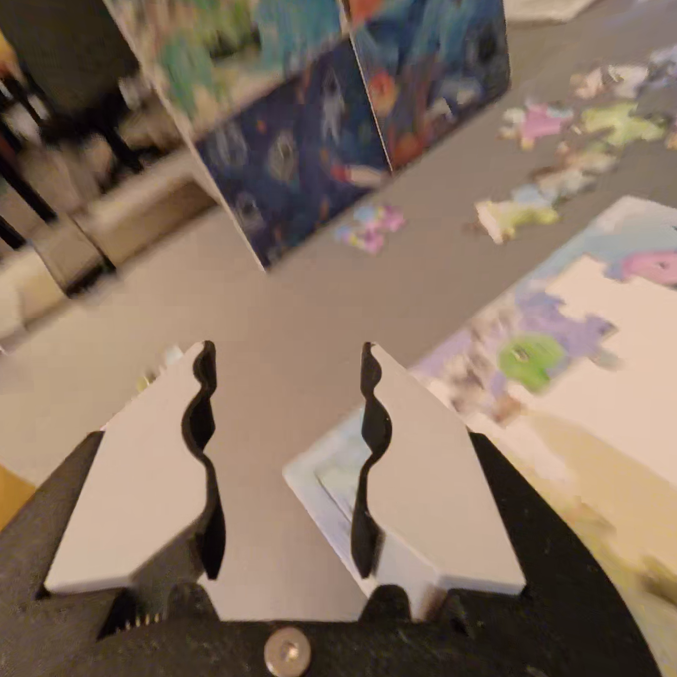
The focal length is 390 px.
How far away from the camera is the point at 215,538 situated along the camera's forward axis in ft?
0.21

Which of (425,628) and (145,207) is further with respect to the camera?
(145,207)

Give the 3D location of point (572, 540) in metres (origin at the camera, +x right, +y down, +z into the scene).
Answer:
(0.041, 0.036, 0.070)

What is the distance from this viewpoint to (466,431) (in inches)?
3.76

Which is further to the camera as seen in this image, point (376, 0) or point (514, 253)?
point (376, 0)

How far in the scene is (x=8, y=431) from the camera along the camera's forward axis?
0.984ft

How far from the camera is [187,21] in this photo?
0.890 ft

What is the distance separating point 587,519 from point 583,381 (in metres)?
0.07

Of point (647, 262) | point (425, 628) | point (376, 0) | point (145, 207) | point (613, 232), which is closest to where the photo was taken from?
point (425, 628)

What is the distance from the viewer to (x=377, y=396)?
0.350 ft

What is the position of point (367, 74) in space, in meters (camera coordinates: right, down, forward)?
(0.019, -0.208, 0.349)

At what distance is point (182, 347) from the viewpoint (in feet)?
1.04

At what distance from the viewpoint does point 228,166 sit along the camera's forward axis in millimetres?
308

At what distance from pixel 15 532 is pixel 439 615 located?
75 mm

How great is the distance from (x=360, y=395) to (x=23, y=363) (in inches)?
13.47

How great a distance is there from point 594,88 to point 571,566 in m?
0.45

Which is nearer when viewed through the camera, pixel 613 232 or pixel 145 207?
pixel 613 232

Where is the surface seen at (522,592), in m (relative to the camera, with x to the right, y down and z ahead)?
(0.029, 0.040, 0.060)

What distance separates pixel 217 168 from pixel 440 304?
19.4 cm

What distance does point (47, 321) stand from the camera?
0.39m

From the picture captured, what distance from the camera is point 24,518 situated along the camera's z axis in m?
0.06

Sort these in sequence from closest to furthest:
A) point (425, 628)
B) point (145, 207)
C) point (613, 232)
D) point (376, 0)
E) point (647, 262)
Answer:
point (425, 628)
point (647, 262)
point (613, 232)
point (376, 0)
point (145, 207)
